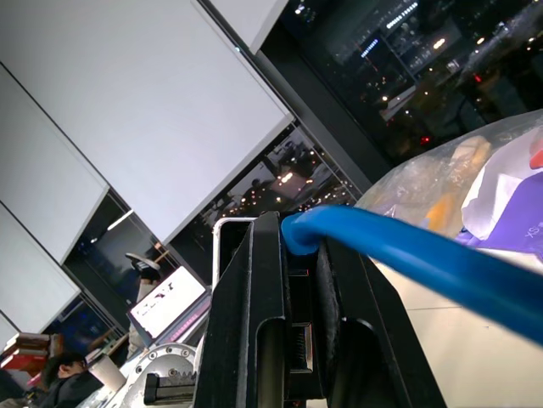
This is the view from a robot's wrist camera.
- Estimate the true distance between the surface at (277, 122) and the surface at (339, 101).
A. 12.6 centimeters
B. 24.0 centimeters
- B.
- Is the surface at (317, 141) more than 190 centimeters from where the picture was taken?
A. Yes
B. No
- B.
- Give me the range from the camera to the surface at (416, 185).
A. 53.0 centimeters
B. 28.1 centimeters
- A.
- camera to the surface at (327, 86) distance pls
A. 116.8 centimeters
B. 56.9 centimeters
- A.
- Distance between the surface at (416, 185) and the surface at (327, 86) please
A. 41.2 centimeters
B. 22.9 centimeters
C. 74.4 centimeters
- C.
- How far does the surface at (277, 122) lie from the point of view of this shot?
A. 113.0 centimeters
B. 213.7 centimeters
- A.
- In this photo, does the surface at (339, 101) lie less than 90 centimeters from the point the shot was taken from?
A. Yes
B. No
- B.
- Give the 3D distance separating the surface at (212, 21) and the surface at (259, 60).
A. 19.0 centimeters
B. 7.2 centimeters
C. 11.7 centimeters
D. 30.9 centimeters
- A.
